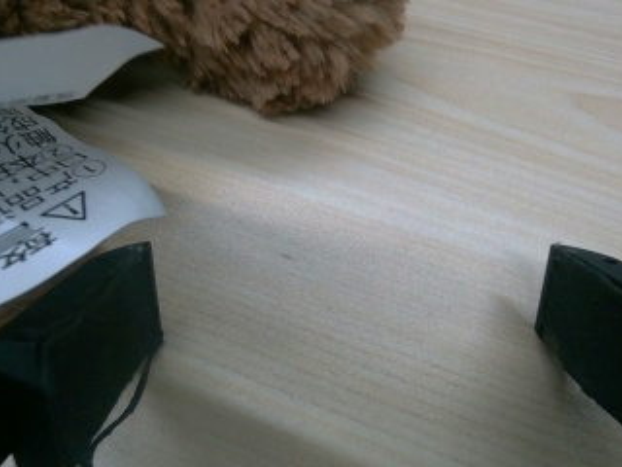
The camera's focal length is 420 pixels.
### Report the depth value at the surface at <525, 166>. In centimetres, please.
12.1 cm, roughly.

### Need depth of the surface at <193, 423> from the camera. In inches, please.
Depth: 3.5 in.

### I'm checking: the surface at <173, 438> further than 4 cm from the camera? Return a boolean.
True

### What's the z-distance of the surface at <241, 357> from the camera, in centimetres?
It's 9.6 cm away.

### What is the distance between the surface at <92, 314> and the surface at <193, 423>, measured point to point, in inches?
Best guess: 1.6 in.

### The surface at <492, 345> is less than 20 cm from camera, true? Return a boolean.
True

